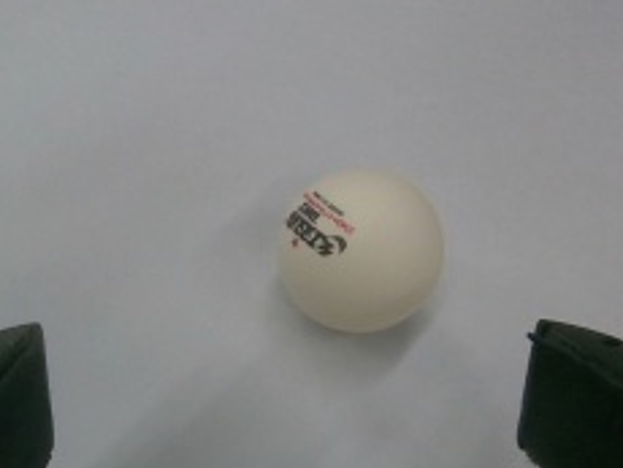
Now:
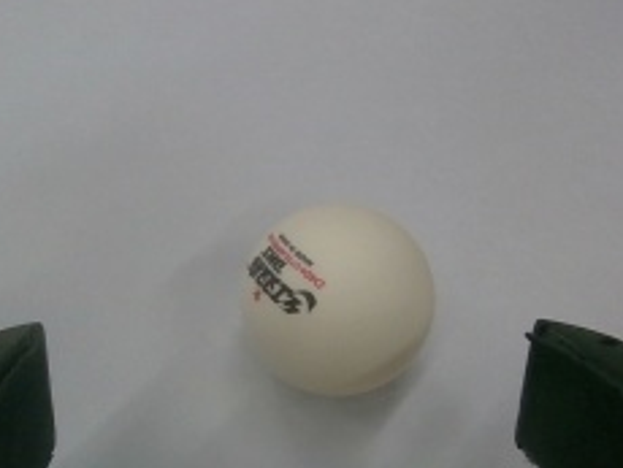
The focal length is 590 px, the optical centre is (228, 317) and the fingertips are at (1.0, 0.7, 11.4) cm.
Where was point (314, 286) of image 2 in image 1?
[344, 232]
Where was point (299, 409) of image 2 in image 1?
[324, 348]
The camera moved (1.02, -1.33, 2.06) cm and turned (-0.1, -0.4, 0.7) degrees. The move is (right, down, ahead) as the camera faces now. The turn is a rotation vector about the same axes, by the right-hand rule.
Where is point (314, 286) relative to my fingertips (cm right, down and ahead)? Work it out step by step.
Same point in image 1: (344, 232)
Lens distortion: small
With the camera's turn undone = (344, 232) rotated by (0.1, 0.4, -0.7) degrees = (347, 229)
Shift in y = 229 - 286 = -57 px
Pixels from centre = 229 - 317 = -88 px
Depth = (focal length * move down - pixels from centre * move ahead) / shift = (590 * (-1.33) - (-88) * 2.06) / (-57) = (-784.7 - (-181.28)) / (-57) = -603.42 / (-57) = 10.6 cm
Right of the camera = (x - centre x) * depth / focal length = (314 - 228) * 10.6 / 590 = 1.5 cm
Down from the camera = (y - centre y) * depth / focal length = (286 - 317) * 10.6 / 590 = -0.6 cm
Offset = (right, down, depth) - fingertips = (1.5, -0.6, 10.6) - (1.0, 0.7, 11.4) = (0.5, -1.3, -0.8) cm
Between the fingers? maybe
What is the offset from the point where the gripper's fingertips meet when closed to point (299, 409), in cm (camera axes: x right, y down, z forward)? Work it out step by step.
Same point in image 1: (324, 348)
Lens distortion: small
With the camera's turn undone = (324, 348) rotated by (0.1, 0.4, -0.7) degrees = (329, 346)
Shift in y = 346 - 409 = -63 px
Pixels from centre = 346 - 317 = 29 px
Depth = (focal length * move down - pixels from centre * move ahead) / shift = (590 * (-1.33) - 29 * 2.06) / (-63) = (-784.7 - 59.74) / (-63) = -844.44 / (-63) = 13.4 cm
Right of the camera = (x - centre x) * depth / focal length = (299 - 228) * 13.4 / 590 = 1.6 cm
Down from the camera = (y - centre y) * depth / focal length = (409 - 317) * 13.4 / 590 = 2.1 cm
Offset = (right, down, depth) - fingertips = (1.6, 2.1, 13.4) - (1.0, 0.7, 11.4) = (0.6, 1.4, 2.0) cm
Between the fingers? no
